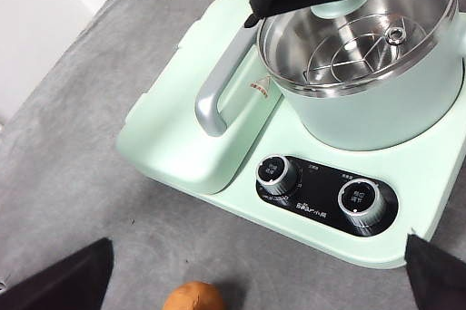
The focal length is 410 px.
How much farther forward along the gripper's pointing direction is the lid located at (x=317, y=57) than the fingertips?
26.2 centimeters
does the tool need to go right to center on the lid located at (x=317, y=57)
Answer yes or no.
Yes
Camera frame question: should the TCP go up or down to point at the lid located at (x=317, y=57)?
Up
